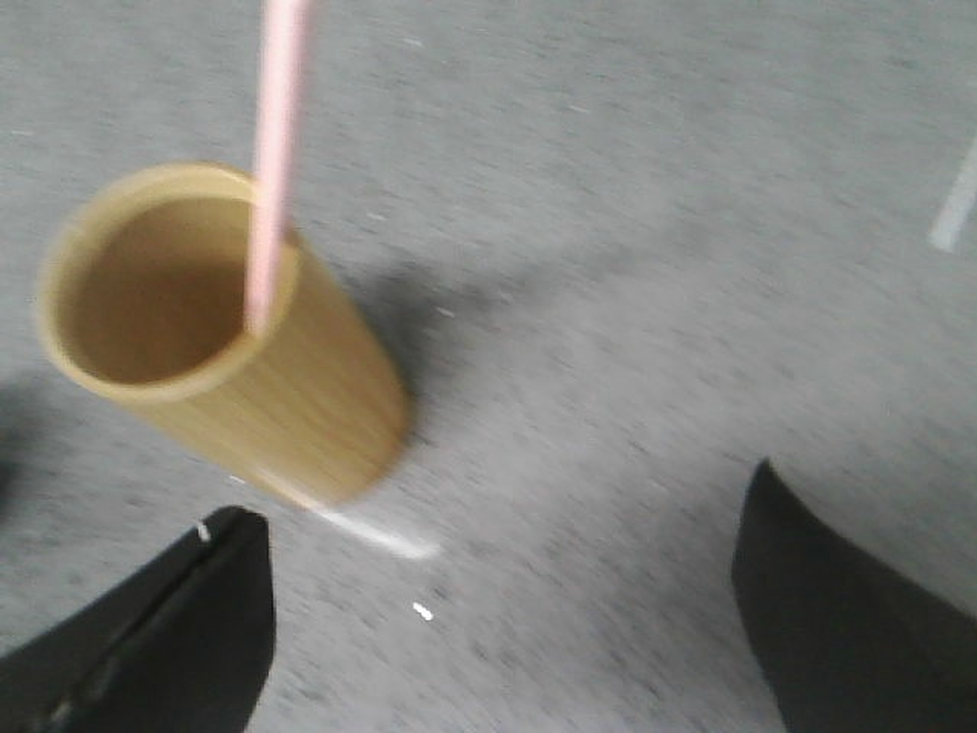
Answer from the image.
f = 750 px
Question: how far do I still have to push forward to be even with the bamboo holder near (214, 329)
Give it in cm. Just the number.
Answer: 18.2

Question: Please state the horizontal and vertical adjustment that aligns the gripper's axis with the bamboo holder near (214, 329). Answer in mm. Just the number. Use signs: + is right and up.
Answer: -110, -26

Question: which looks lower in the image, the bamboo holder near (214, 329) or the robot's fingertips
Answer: the robot's fingertips

